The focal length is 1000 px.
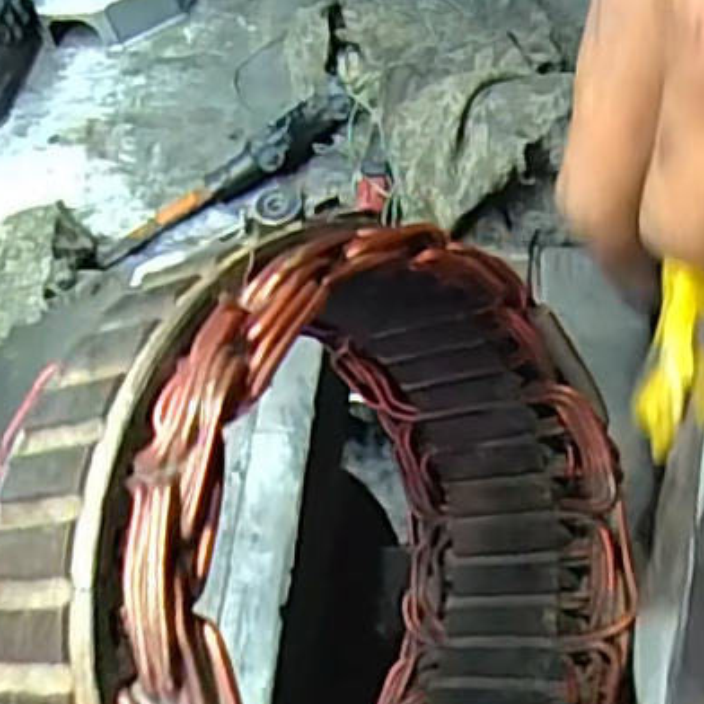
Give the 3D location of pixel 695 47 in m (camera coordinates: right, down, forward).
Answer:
(0.058, -0.051, 0.158)

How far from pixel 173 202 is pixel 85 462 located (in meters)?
0.496

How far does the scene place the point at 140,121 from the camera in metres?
0.672

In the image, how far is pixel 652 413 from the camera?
0.195 meters

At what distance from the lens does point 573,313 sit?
0.275 m

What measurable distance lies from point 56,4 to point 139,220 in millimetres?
177

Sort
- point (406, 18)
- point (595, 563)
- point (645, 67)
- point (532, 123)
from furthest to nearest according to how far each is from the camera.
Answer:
point (406, 18)
point (532, 123)
point (595, 563)
point (645, 67)

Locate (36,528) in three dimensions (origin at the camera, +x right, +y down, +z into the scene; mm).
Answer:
(-41, 23, 150)

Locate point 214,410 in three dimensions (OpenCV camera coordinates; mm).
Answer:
(-18, 7, 143)

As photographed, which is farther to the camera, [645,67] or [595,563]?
[595,563]

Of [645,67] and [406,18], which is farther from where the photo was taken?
[406,18]

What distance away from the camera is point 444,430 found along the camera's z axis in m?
0.233

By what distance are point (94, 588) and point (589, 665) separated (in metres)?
0.107

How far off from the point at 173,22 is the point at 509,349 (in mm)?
573

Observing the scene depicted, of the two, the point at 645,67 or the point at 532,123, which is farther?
the point at 532,123

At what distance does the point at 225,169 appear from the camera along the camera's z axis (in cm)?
62.0

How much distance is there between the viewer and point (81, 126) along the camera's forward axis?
0.678 m

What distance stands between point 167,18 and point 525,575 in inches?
23.07

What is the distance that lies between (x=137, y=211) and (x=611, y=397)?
1.436 ft

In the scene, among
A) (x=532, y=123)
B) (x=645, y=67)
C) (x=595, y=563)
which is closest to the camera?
(x=645, y=67)

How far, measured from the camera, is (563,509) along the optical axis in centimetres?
21.7

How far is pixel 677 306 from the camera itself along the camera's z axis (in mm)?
194

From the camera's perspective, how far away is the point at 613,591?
0.208m
